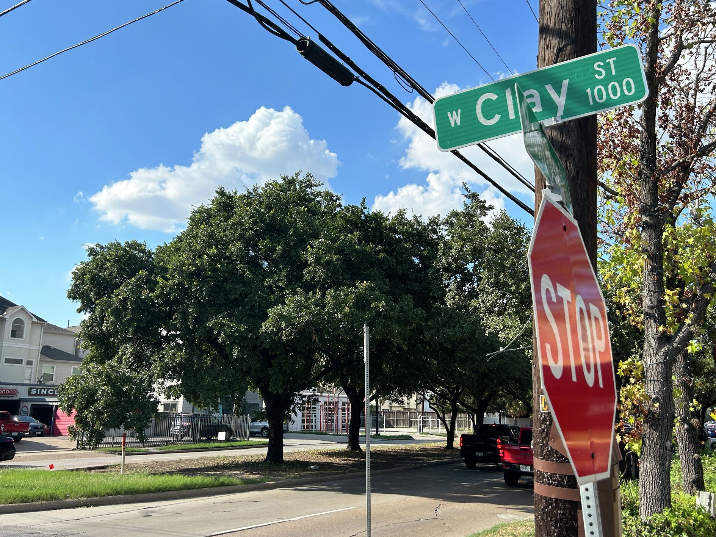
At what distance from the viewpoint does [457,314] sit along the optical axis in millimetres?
18881

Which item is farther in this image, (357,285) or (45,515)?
(357,285)

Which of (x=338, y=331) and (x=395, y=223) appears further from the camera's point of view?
(x=395, y=223)

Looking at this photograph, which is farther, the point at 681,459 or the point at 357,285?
the point at 357,285

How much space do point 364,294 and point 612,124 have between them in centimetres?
866

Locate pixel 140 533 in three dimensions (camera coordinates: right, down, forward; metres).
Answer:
(-3.74, 4.56, 10.02)

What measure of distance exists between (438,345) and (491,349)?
1.88 m

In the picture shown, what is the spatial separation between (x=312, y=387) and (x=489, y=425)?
818 cm

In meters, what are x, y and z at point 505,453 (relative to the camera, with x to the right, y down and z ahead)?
(4.68, 5.85, 18.48)

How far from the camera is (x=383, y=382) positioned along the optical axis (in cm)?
2679

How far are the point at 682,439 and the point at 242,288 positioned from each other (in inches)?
473

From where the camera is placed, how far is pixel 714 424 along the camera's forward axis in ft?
250

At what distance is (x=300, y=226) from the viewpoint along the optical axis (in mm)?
18647

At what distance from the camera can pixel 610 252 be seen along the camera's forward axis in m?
9.73

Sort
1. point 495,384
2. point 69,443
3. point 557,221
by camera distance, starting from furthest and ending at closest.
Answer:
point 69,443, point 495,384, point 557,221

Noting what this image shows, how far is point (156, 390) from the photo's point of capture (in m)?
18.0

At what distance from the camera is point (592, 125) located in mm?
3627

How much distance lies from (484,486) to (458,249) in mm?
7751

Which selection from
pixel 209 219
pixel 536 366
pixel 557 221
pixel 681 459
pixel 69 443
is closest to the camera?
pixel 557 221

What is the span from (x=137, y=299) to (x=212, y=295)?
2.33 metres

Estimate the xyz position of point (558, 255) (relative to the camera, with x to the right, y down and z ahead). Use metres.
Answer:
(0.69, -0.05, 2.00)

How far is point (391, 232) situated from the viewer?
69.0 ft

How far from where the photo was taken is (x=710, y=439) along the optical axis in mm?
43989
